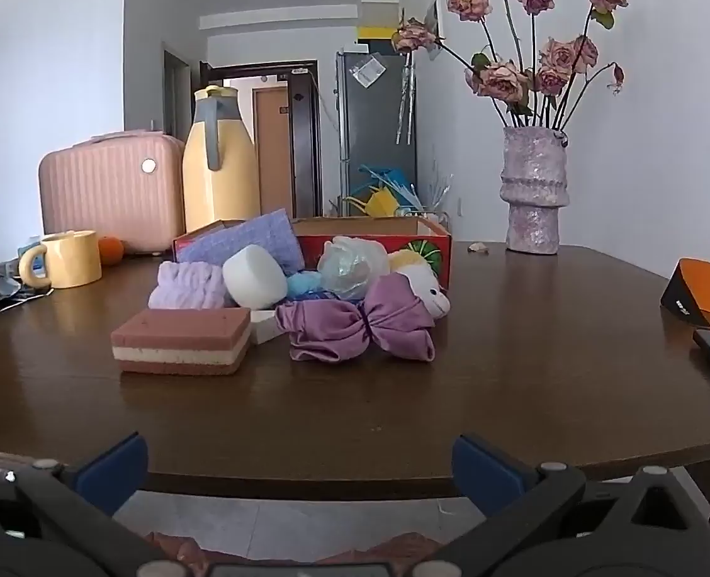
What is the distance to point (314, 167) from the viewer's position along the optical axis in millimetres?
5018

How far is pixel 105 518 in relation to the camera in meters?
0.066

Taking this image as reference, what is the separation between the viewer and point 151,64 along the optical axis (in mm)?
3136

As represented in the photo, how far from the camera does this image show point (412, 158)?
338.7cm

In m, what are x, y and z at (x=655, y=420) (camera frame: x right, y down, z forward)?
(0.210, 0.084, 0.265)

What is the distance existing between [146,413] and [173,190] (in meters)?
0.648

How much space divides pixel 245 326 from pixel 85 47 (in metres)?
3.306

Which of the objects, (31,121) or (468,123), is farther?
(31,121)

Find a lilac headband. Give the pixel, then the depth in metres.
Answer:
(187, 285), 0.436 metres

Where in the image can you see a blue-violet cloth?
(250, 240)

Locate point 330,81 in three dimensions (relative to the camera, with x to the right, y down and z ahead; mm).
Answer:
(-215, -2249, 4738)

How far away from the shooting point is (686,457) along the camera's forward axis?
0.225 metres

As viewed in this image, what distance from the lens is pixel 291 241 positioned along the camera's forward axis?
19.41 inches

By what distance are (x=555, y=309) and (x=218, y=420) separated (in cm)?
39.8

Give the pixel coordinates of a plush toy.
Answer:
(420, 281)

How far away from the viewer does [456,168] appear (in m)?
2.321

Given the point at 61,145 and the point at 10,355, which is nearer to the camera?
the point at 10,355

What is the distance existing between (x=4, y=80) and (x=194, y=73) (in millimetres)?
1971

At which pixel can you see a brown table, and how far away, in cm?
[521, 350], 38.7 cm

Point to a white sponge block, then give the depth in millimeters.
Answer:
[255, 276], 422 millimeters

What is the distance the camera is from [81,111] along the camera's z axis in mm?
2673

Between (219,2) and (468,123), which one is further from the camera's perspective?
(219,2)

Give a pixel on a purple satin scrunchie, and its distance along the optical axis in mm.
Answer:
(357, 328), 352 mm
